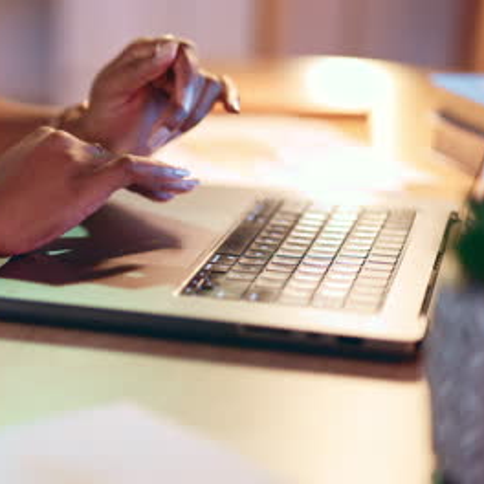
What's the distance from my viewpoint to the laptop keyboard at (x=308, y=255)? about 773mm
